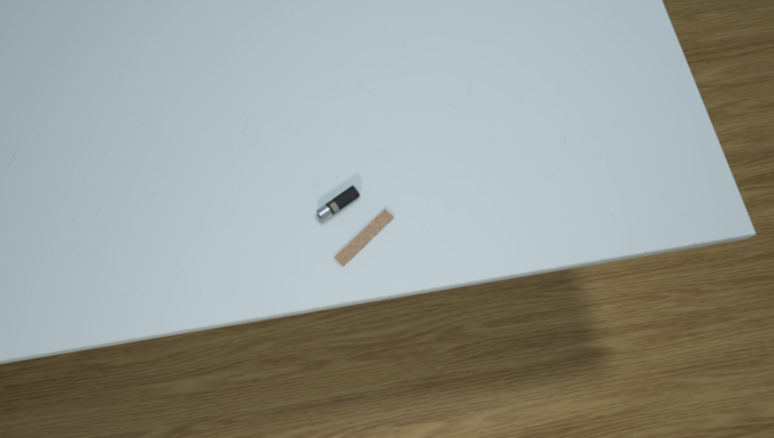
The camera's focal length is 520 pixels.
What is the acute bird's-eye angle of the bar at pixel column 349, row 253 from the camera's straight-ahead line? 44°
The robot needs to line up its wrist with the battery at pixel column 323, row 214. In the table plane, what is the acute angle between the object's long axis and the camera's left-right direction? 37°
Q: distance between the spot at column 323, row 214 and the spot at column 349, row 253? 7.0 centimeters
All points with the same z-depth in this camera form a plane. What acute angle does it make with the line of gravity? 72°
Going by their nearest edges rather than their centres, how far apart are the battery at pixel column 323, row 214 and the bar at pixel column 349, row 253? 4.1 centimeters
